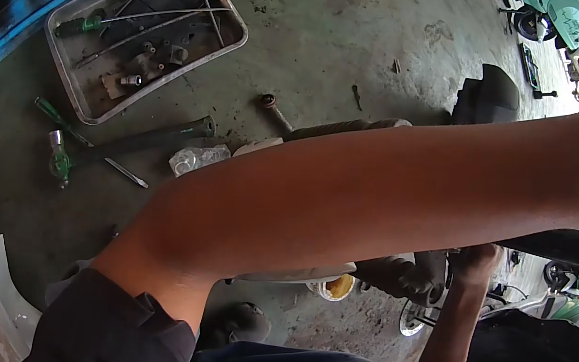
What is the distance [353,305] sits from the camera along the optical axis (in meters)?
0.817

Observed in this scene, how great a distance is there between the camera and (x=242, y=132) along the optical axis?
62.4cm

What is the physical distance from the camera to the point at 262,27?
2.059 ft

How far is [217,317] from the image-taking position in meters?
0.588

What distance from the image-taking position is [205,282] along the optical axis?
0.510ft

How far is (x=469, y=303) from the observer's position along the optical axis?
29.4 centimetres

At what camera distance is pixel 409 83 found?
89.8cm

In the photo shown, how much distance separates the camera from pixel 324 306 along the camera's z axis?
2.514 feet
